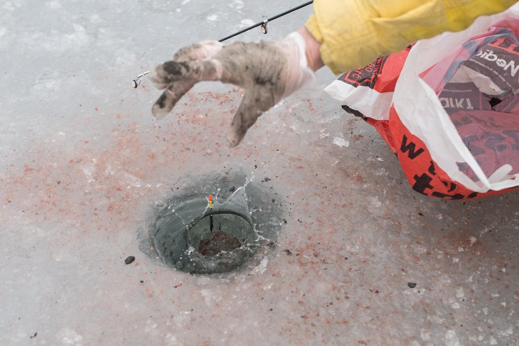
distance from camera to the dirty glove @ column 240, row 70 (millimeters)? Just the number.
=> 822
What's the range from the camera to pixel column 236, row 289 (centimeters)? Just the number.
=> 100.0
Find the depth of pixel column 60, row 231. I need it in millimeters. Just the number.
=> 1066
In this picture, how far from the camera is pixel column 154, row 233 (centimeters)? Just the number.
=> 108.1
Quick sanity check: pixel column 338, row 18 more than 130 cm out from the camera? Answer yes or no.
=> no
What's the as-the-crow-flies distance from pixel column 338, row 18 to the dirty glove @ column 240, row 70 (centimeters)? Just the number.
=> 12.4
